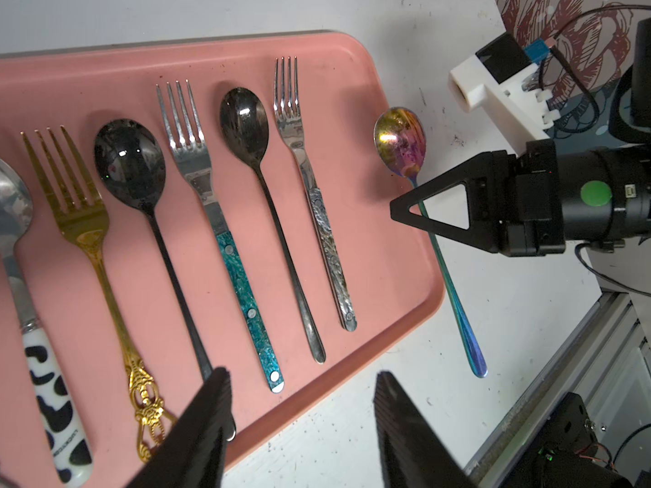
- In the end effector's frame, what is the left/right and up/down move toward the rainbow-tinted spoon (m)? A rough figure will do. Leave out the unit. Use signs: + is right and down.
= (+0.08, -0.02)
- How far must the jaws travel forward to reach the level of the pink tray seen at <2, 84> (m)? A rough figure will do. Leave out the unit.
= 0.14
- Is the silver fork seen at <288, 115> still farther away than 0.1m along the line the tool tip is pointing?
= yes
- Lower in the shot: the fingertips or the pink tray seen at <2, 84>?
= the fingertips
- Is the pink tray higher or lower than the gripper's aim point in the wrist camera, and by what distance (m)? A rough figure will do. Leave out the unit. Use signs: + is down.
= -0.07
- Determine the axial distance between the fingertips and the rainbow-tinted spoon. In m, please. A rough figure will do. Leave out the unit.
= 0.19
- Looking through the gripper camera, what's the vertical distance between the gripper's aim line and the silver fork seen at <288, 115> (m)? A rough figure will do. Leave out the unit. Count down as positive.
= -0.03
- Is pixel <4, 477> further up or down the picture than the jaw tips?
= down
